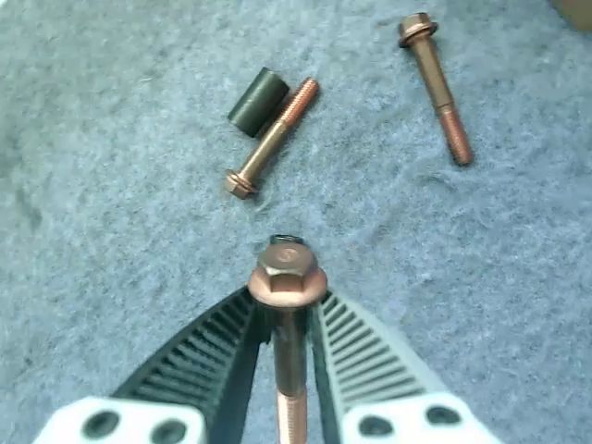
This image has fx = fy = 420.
estimated depth of the loose sleeve:
217 millimetres
estimated depth of the counter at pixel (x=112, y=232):
254 millimetres
estimated depth of the bolt:
115 millimetres
width (the loose sleeve):
18 millimetres
